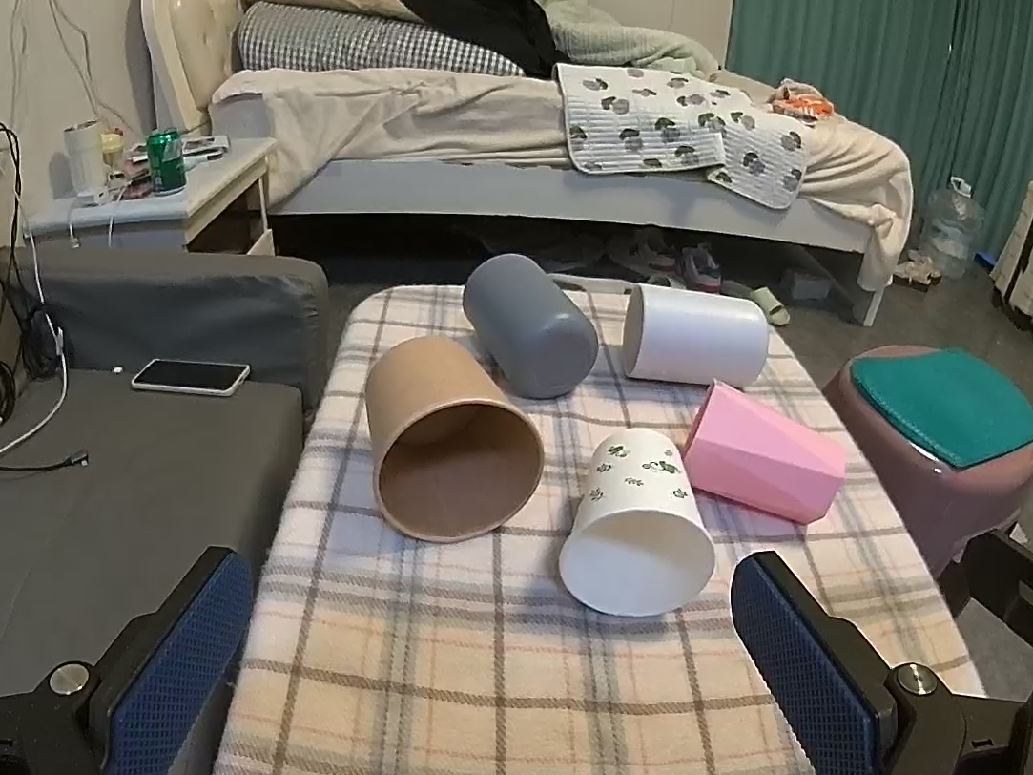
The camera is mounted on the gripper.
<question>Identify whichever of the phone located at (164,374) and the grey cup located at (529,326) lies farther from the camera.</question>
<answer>The phone lies farther out.</answer>
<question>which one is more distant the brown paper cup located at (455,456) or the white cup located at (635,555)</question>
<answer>It would be the brown paper cup.</answer>
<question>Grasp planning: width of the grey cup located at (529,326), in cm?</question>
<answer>Somewhere near 6.9 centimetres.</answer>
